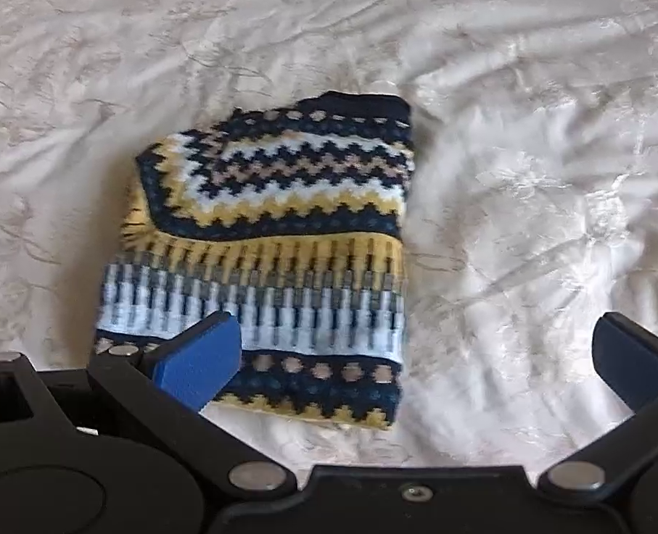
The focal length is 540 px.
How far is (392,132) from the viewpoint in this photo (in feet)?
1.367

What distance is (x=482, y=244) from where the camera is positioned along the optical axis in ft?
1.237

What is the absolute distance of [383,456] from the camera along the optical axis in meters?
0.318

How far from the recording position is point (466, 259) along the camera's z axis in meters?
0.371

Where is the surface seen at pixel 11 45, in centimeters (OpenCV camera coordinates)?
(-43.8, -27.0, 58.4)

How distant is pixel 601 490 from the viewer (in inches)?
2.09

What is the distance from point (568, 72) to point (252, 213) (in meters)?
0.347

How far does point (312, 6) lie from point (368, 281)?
1.320ft

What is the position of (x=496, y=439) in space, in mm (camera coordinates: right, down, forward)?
(102, 113, 320)

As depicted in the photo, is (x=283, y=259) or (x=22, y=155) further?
(x=22, y=155)

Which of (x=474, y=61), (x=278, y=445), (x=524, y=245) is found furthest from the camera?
(x=474, y=61)

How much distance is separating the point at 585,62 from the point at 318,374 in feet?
1.372

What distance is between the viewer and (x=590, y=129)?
43.4 cm

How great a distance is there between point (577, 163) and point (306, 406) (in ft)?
0.998

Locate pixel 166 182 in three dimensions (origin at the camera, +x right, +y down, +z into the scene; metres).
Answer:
(-0.126, -0.061, 0.396)

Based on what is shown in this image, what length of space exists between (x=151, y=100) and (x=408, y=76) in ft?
0.853

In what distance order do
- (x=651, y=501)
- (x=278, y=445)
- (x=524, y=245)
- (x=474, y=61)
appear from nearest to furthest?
(x=651, y=501) → (x=278, y=445) → (x=524, y=245) → (x=474, y=61)

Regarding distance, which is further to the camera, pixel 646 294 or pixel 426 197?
pixel 426 197

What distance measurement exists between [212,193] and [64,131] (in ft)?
0.745

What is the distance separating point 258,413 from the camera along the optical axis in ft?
1.070

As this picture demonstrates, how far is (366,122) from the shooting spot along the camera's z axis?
1.379ft

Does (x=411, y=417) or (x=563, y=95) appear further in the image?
(x=563, y=95)

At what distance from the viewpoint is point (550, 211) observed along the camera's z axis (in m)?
0.386
